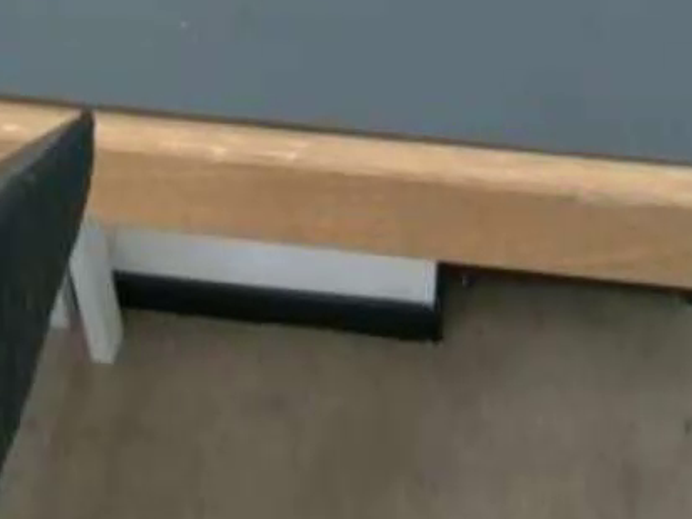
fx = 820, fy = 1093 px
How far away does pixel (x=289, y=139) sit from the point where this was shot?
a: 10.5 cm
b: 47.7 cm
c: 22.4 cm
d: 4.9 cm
c
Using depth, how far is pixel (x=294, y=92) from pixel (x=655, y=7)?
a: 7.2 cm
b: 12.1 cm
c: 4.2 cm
b
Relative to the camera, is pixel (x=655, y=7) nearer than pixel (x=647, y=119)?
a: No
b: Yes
a
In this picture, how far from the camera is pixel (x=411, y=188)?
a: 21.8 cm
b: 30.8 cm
a
